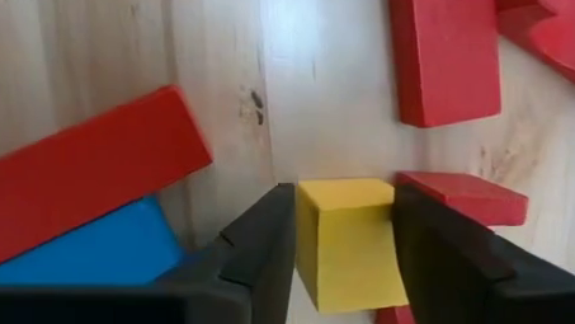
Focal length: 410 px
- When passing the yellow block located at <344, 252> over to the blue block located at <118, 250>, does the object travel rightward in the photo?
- No.
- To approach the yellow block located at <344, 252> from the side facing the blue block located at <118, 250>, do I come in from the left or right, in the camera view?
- Left.
